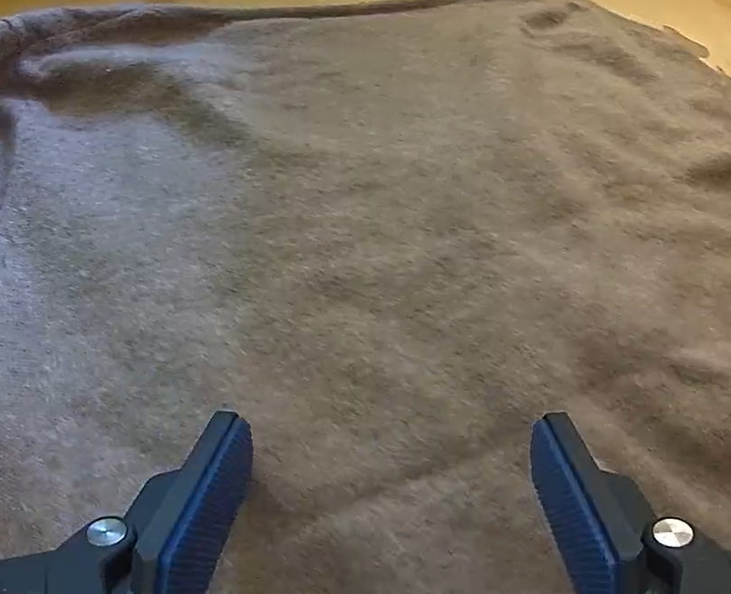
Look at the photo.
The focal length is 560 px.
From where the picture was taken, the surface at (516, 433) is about 0.148m away.
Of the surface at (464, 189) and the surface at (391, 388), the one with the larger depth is the surface at (464, 189).
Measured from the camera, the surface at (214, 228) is 0.175m away.
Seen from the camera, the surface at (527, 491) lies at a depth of 0.139m.
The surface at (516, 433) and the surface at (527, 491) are 0.017m apart.
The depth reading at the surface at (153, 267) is 0.163m.
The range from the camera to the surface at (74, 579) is 0.064m.
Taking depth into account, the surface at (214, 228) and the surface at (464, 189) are 0.090m apart.
